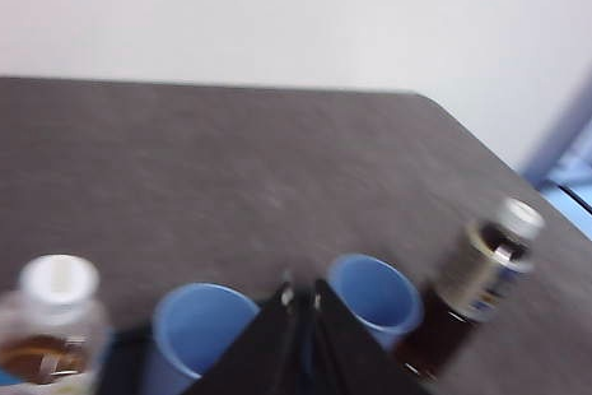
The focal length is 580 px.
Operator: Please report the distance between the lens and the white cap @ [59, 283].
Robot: About 27.3 cm.
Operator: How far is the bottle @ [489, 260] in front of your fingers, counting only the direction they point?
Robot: About 33.2 cm.
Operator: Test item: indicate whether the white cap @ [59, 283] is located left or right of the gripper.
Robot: Left.
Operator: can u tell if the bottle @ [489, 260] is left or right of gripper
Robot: Right.
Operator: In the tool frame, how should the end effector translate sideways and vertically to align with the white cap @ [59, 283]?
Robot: 11.7 cm to the left and 7.9 cm down.
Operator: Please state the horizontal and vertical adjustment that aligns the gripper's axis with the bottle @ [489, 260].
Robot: 15.8 cm to the right and 18.4 cm down.
